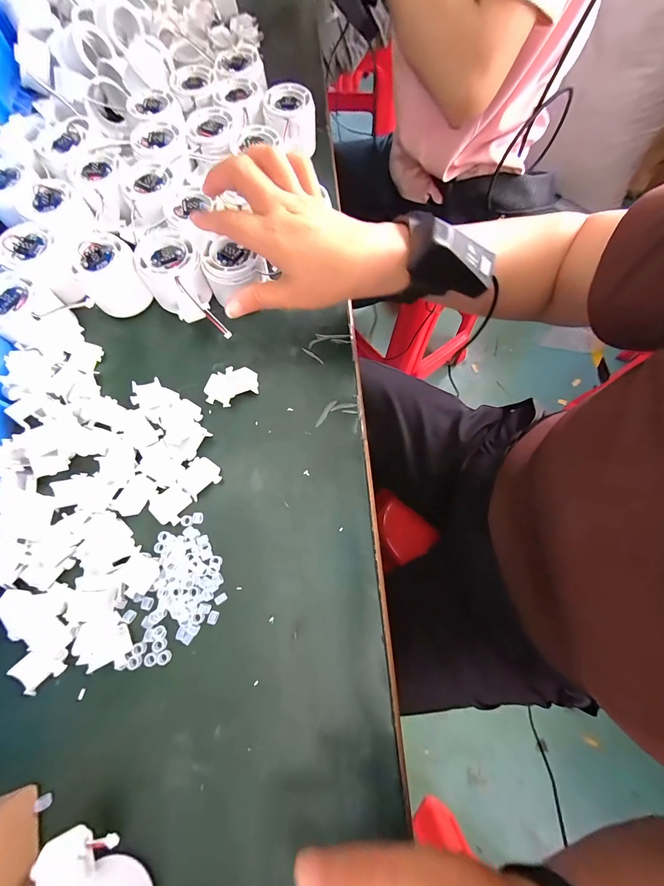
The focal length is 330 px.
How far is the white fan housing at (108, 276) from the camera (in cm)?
31.7
